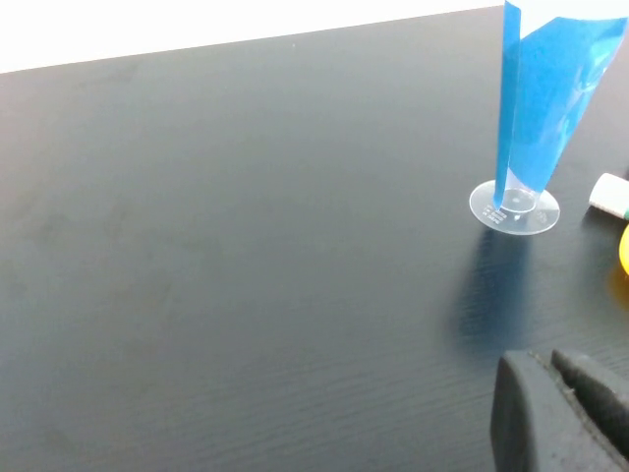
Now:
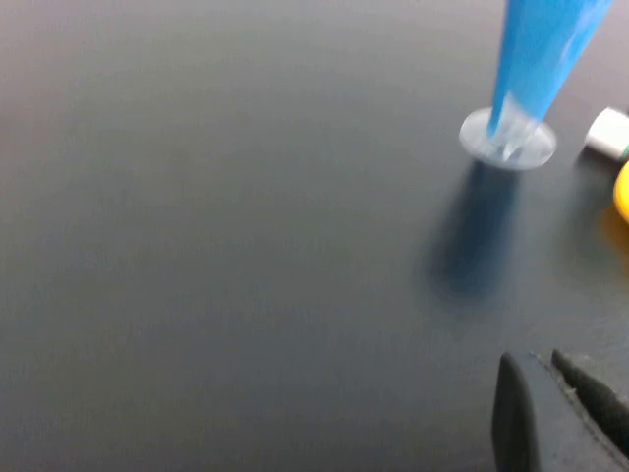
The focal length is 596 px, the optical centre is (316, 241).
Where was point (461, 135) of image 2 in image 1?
[470, 205]
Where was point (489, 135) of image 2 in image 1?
[497, 203]
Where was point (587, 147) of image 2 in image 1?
[592, 207]
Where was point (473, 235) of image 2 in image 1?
[487, 302]
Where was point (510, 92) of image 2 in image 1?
[512, 167]
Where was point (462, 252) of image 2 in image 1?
[478, 319]
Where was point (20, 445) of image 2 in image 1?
out of view
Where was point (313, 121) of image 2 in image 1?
[331, 199]
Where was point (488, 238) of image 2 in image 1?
[503, 304]
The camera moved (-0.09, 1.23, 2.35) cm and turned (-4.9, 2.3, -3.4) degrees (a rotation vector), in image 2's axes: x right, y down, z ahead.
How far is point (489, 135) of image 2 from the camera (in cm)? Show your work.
In image 1: (497, 203)
Lens distortion: small
Without the rotation = (497, 203) rotated by (4.9, -2.3, 3.4) degrees = (476, 162)
Shift in y = 162 - 135 = 27 px
Pixels from centre = 162 - 241 = -79 px
Depth = (focal length * move down - pixels from centre * move ahead) / shift = (596 * 1.23 - (-79) * 2.35) / 27 = (733.08 - (-185.65)) / 27 = 918.73 / 27 = 34.0 cm
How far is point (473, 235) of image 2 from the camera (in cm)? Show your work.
In image 1: (487, 302)
Lens distortion: small
Without the rotation = (487, 302) rotated by (4.9, -2.3, 3.4) degrees = (458, 260)
Shift in y = 260 - 235 = 25 px
Pixels from centre = 260 - 241 = 19 px
Depth = (focal length * move down - pixels from centre * move ahead) / shift = (596 * 1.23 - 19 * 2.35) / 25 = (733.08 - 44.65) / 25 = 688.43 / 25 = 27.5 cm
